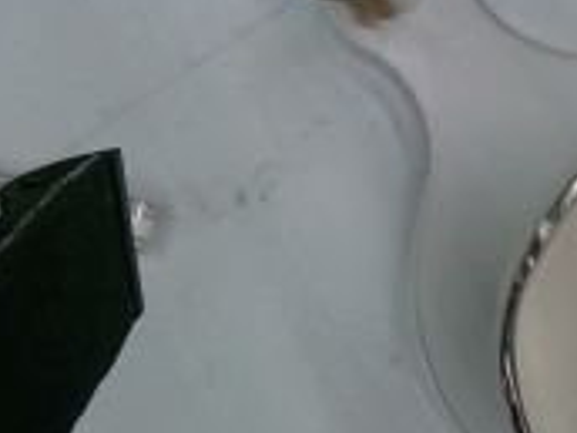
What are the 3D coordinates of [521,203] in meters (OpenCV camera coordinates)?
(0.082, -0.004, 0.248)

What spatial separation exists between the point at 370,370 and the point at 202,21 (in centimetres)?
15.8

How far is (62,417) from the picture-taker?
8.2 centimetres

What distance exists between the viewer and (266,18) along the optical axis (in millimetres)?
302

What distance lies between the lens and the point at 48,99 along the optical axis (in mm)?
317

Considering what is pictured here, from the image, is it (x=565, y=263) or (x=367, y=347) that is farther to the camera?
(x=367, y=347)

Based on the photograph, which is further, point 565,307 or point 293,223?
point 293,223

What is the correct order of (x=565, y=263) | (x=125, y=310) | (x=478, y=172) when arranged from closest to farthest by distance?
(x=125, y=310) → (x=565, y=263) → (x=478, y=172)

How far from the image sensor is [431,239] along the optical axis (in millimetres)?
253

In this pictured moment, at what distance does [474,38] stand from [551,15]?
0.037 meters

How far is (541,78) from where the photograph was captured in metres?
0.258

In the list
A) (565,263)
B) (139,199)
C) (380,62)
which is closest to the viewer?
(565,263)

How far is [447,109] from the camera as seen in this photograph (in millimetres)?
263

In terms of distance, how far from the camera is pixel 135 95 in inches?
12.11

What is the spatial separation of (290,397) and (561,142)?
13.2 centimetres

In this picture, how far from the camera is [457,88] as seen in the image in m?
0.264

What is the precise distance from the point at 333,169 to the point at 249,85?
5.0 cm

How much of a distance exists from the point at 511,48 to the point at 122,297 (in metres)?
0.212

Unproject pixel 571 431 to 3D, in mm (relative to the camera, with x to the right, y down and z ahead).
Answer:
(80, 61, 203)

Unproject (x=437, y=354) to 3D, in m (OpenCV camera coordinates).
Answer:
(0.051, 0.046, 0.245)

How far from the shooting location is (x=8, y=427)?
0.074 meters

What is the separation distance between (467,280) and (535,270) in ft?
0.237
